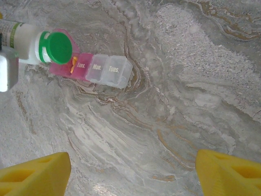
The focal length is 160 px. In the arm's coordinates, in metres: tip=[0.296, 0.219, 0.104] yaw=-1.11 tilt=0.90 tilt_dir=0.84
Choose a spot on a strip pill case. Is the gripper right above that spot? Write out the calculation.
Strip pill case: at (96, 70)
Going straight down, the gripper lands at: (168, 158)
Gap right in the image ≈ -0.080 m
Gap up in the image ≈ 0.113 m
Image right, in the arm's axes = (cos(yaw), sin(yaw)) = (cos(-1.11), sin(-1.11)) = (0.445, -0.896)
Image up, in the arm's axes = (-sin(yaw), cos(yaw)) = (0.896, 0.445)
Move = gap right × image right + gap up × image up = -0.080 × (0.445, -0.896) + 0.113 × (0.896, 0.445) = (0.066, 0.122) m
Target = tip + move = (0.296, 0.219) + (0.066, 0.122) = (0.362, 0.341) m
Distance to move = √(0.066² + 0.122²) = 0.139 m
Lined up (within 0.02 m)? 0.139 ≥ 0.02, so no
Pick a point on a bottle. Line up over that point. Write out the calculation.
Bottle: at (28, 40)
Going straight down, the gripper lands at: (168, 158)
Gap right in the image ≈ -0.131 m
Gap up in the image ≈ 0.133 m
Image right, in the arm's axes = (cos(yaw), sin(yaw)) = (cos(-1.11), sin(-1.11)) = (0.445, -0.896)
Image up, in the arm's axes = (-sin(yaw), cos(yaw)) = (0.896, 0.445)
Move = gap right × image right + gap up × image up = -0.131 × (0.445, -0.896) + 0.133 × (0.896, 0.445) = (0.061, 0.177) m
Target = tip + move = (0.296, 0.219) + (0.061, 0.177) = (0.357, 0.396) m
Distance to move = √(0.061² + 0.177²) = 0.187 m
Already lined up (within 0.02 m)? 0.187 ≥ 0.02, so no
